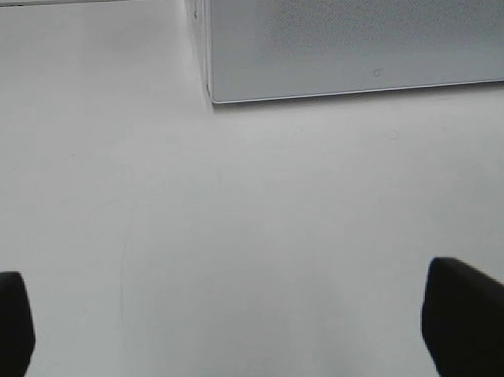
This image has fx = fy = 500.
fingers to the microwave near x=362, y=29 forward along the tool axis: 400 mm
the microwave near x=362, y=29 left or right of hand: right
